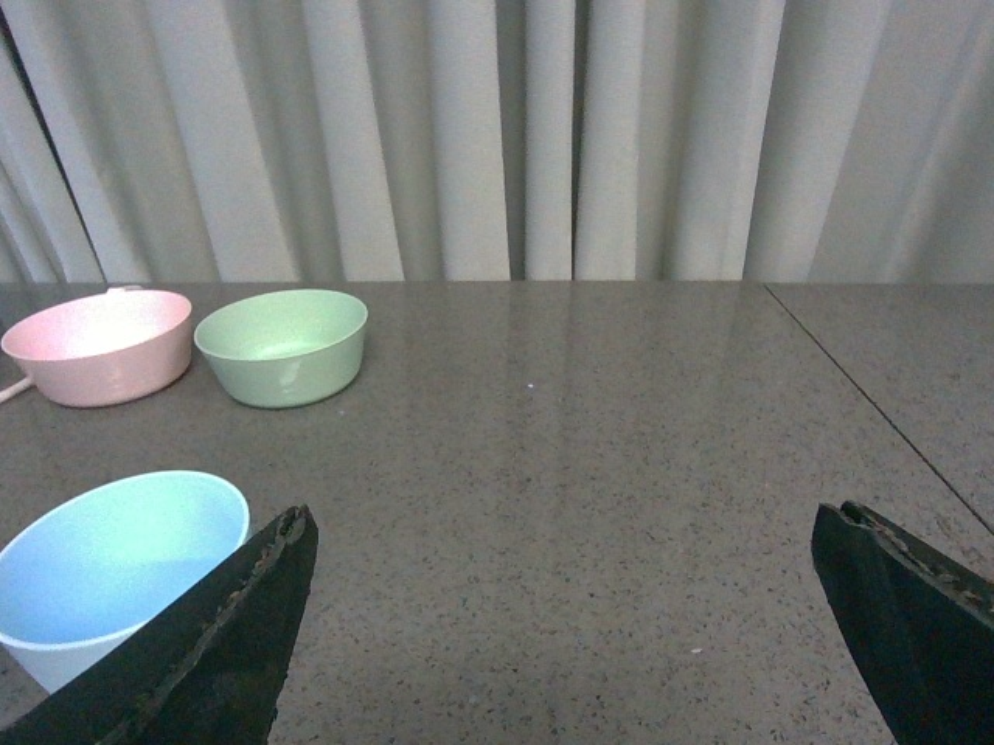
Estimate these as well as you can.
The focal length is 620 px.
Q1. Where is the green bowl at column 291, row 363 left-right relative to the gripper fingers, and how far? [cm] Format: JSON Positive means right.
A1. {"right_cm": -14.0}

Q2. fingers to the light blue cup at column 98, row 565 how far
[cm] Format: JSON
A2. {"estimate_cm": 21.2}

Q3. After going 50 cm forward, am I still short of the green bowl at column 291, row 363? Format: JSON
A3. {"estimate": false}

